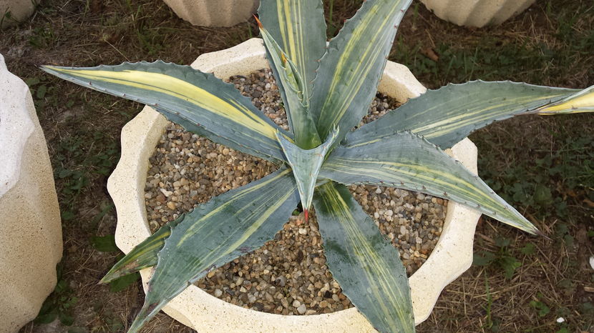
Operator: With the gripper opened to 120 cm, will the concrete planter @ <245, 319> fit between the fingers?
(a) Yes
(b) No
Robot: a
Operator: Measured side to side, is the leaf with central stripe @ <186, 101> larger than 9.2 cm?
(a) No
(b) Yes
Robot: a
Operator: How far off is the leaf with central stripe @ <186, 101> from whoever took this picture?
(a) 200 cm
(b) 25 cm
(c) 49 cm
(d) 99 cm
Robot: d
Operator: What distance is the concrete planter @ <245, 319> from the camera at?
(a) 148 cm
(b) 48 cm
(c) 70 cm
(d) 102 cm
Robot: d
